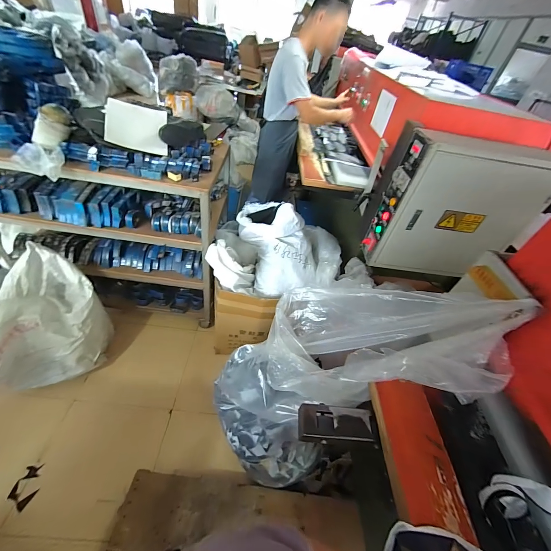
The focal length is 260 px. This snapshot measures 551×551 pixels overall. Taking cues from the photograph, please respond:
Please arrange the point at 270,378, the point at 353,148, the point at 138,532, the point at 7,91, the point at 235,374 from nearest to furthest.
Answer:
the point at 270,378, the point at 235,374, the point at 138,532, the point at 7,91, the point at 353,148

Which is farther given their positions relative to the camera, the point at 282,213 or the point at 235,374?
the point at 282,213

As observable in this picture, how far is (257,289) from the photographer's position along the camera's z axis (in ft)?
4.47

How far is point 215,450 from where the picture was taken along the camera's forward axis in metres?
1.40

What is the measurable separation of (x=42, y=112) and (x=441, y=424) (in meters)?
1.59

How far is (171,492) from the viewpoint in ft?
3.41

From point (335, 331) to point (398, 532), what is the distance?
1.435ft

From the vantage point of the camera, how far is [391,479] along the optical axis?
0.48 m

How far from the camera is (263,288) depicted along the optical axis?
52.79 inches

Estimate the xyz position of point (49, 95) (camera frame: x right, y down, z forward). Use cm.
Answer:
(-94.7, -75.5, 111.1)

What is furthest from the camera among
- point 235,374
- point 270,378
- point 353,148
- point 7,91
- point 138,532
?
point 353,148

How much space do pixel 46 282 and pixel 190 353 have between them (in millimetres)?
827

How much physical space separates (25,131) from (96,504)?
157.4cm

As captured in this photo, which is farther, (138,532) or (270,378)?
(138,532)

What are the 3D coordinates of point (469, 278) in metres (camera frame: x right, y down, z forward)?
(0.488, 0.006, 0.665)

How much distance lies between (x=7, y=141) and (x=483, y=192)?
180.9 cm

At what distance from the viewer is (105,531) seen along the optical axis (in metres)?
1.07

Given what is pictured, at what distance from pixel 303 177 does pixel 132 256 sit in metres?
1.03

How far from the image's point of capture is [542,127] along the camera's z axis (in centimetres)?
81.3

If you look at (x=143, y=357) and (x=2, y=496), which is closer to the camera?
(x=2, y=496)

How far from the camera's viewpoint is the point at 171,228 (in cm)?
127.5

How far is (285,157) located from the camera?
167.2 cm

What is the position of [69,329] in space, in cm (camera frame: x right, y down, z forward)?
(-99.1, 25.8, 127.3)
